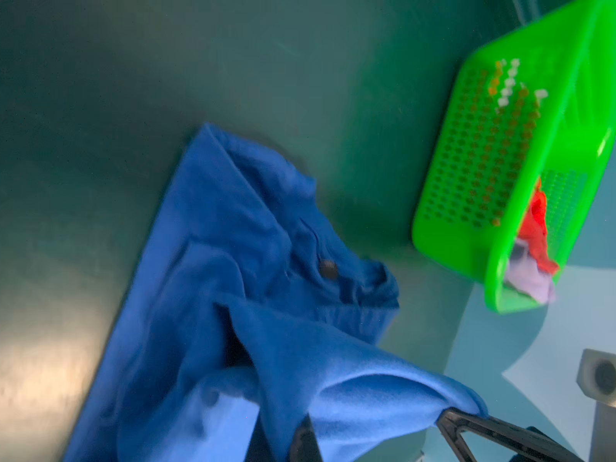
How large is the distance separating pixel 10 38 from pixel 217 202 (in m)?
0.098

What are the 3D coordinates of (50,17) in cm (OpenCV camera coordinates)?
(-9.8, -7.6, 8.9)

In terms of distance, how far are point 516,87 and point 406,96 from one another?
8.6 cm

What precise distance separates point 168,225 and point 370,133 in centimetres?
17.3

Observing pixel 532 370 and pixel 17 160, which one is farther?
pixel 532 370

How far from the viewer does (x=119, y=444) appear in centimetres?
13.4

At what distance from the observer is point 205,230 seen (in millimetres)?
148

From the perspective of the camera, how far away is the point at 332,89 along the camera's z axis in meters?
0.187

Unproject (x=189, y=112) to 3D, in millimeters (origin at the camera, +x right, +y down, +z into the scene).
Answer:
(-62, -57, 129)

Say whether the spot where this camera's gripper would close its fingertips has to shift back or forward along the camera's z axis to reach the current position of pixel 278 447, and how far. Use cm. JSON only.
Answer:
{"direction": "back", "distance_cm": 2.7}

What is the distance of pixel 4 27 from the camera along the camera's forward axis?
0.082 metres

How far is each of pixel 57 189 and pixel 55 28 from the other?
5.8 cm

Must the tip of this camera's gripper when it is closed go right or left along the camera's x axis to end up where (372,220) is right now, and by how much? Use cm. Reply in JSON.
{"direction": "right", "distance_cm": 7.1}

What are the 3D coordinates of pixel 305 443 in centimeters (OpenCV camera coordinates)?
(-0.1, 5.1, 6.6)

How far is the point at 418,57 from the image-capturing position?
0.799ft

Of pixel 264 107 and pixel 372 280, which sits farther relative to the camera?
pixel 372 280

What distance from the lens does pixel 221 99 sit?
0.452ft

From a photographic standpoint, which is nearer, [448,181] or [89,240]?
[89,240]

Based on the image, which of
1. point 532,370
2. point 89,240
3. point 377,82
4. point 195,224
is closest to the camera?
point 89,240

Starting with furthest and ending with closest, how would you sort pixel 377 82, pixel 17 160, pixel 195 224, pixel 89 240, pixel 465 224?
1. pixel 465 224
2. pixel 377 82
3. pixel 195 224
4. pixel 89 240
5. pixel 17 160

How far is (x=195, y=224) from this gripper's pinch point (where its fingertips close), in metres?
0.094

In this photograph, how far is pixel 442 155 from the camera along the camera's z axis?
0.926 feet

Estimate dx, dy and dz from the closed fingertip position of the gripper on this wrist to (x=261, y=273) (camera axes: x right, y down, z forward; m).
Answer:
(-0.021, -0.025, 0.078)

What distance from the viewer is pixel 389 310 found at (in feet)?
0.910

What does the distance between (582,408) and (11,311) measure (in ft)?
2.439

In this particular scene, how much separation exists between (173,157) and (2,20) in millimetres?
69

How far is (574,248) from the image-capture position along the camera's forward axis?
491 mm
